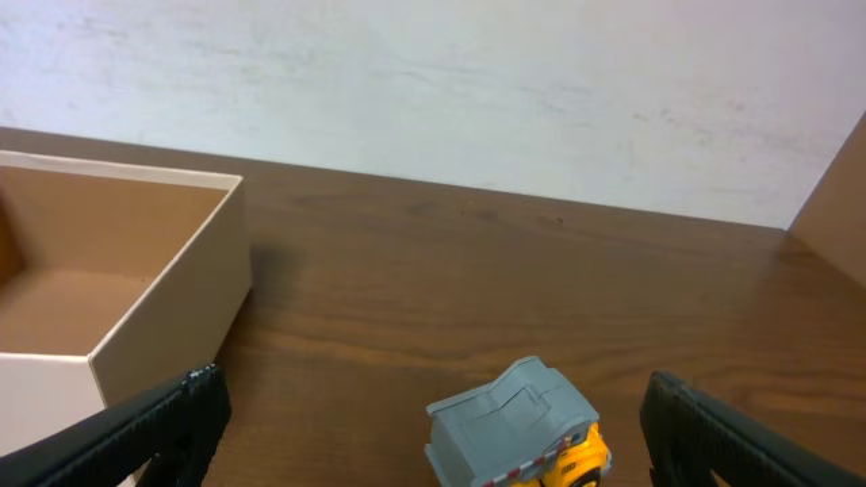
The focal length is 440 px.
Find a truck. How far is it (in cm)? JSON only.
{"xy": [516, 434], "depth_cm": 21.2}
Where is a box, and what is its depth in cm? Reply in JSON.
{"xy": [125, 248], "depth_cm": 35.3}
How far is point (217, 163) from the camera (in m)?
0.58
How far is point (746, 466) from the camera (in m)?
0.07
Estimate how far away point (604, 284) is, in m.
0.46
